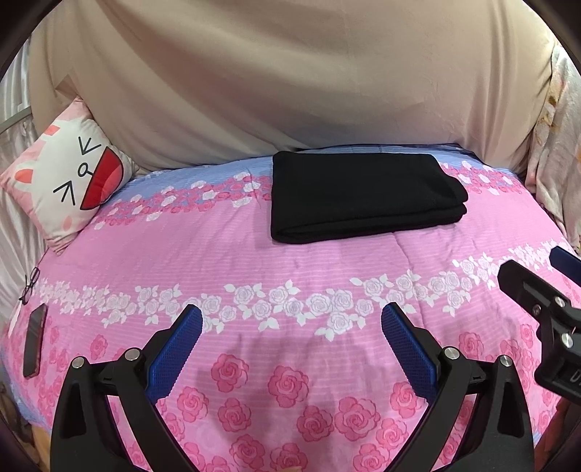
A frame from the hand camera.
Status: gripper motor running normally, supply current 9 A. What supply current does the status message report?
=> The reported supply current is 9 A.
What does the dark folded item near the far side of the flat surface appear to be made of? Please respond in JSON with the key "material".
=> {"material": "fabric"}
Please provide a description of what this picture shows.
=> Black gripper parts frame a bed with a pink floral cover, on which lie a folded black cloth, a cushion with a face design and a dark phone-like object, with a beige sheet draped behind.
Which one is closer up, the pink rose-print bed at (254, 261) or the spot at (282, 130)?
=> the pink rose-print bed at (254, 261)
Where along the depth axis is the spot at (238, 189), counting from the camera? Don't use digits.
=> forty centimetres
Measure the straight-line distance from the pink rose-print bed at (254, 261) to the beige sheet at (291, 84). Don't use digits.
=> thirty centimetres
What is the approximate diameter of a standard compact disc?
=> A standard compact disc is approximately 12 centimetres in diameter.
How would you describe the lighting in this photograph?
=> Bright and fairly even
